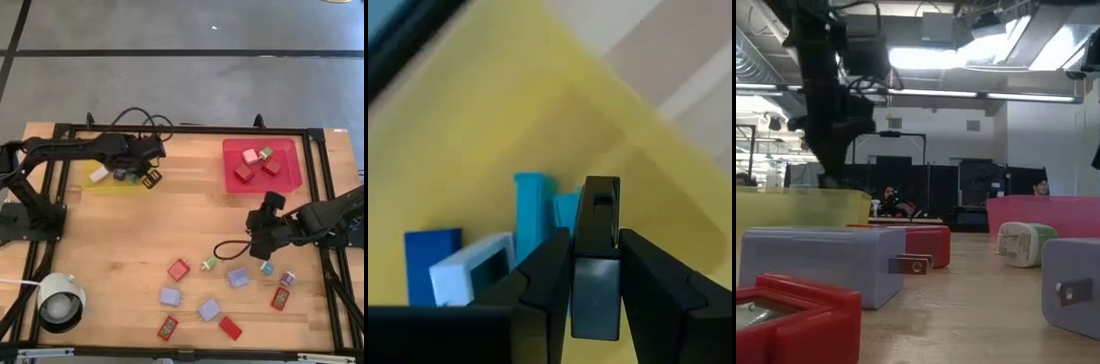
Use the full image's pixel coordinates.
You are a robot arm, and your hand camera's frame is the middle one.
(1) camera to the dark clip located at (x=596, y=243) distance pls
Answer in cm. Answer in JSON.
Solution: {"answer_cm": 9.3}
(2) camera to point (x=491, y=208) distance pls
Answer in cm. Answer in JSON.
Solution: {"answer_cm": 22.1}
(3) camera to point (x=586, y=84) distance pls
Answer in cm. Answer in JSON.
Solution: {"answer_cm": 20.8}
